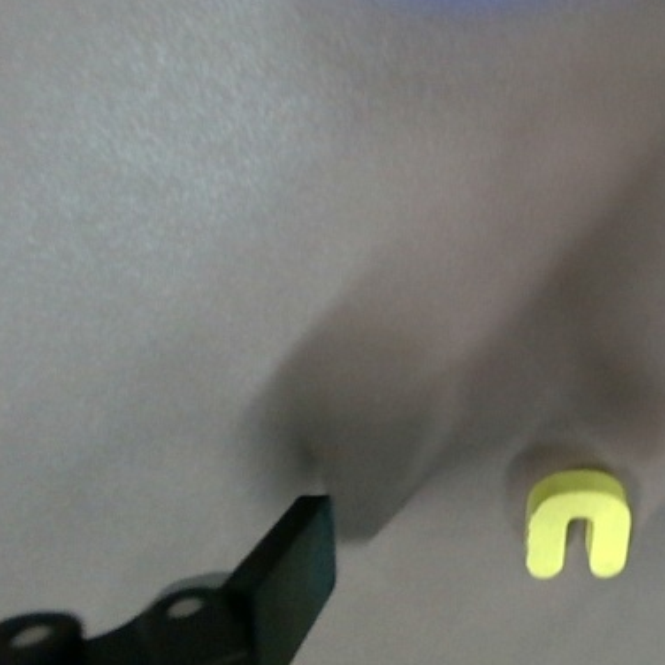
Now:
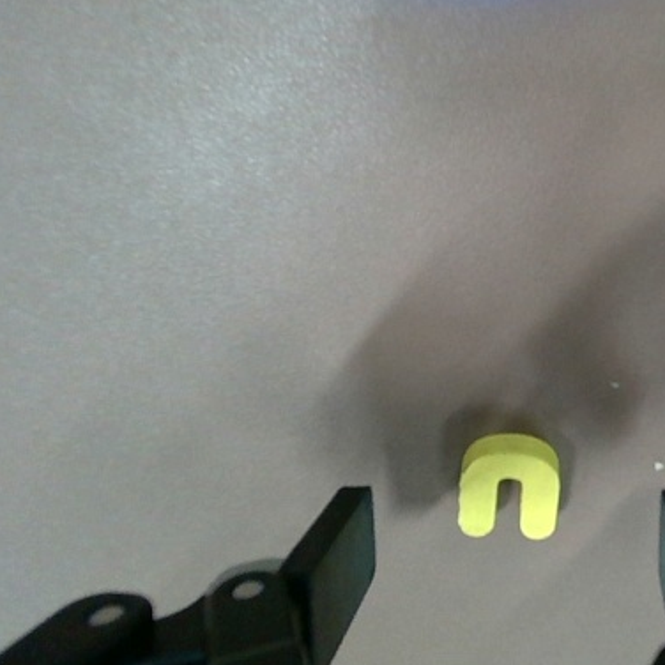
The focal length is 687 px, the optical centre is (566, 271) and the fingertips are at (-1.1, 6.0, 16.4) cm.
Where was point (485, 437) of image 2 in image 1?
[550, 476]
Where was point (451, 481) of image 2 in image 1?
[516, 522]
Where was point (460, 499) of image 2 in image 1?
[528, 541]
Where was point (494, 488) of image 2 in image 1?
[563, 528]
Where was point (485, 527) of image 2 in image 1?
[554, 568]
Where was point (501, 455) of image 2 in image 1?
[571, 494]
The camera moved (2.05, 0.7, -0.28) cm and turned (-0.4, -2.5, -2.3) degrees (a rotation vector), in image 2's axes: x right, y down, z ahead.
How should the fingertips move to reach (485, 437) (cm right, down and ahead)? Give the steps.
In image 1: (550, 476)
Lens distortion: small
Without the rotation = (550, 476) rotated by (0.4, 2.5, 2.3) degrees = (572, 471)
Disparity in x = 572 - 485 = 87 px
Pixels from centre = 572 - 566 = 6 px
Depth = (focal length × move right - pixels from centre × move ahead) / disparity = (687 × 2.05 - 6 × (-0.28)) / 87 = (1408.35 - (-1.68)) / 87 = 1410.03 / 87 = 16.2 cm
Right of the camera = (x - centre x) × depth / focal length = (485 - 566) × 16.2 / 687 = -1.9 cm
Down from the camera = (y - centre y) × depth / focal length = (437 - 271) × 16.2 / 687 = 3.9 cm
Offset = (right, down, depth) - fingertips = (-1.9, 3.9, 16.2) - (-1.1, 6.0, 16.4) = (-0.8, -2.1, -0.2) cm
Between the fingers? no
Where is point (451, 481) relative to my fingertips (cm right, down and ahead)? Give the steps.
In image 1: (516, 522)
Lens distortion: small
Without the rotation = (516, 522) rotated by (0.4, 2.5, 2.3) degrees = (536, 514)
Disparity in x = 536 - 451 = 85 px
Pixels from centre = 536 - 566 = -30 px
Depth = (focal length × move right - pixels from centre × move ahead) / disparity = (687 × 2.05 - (-30) × (-0.28)) / 85 = (1408.35 - 8.4) / 85 = 1399.95 / 85 = 16.5 cm
Right of the camera = (x - centre x) × depth / focal length = (451 - 566) × 16.5 / 687 = -2.8 cm
Down from the camera = (y - centre y) × depth / focal length = (481 - 271) × 16.5 / 687 = 5.0 cm
Offset = (right, down, depth) - fingertips = (-2.8, 5.0, 16.5) - (-1.1, 6.0, 16.4) = (-1.7, -1.0, 0.1) cm
Between the fingers? yes
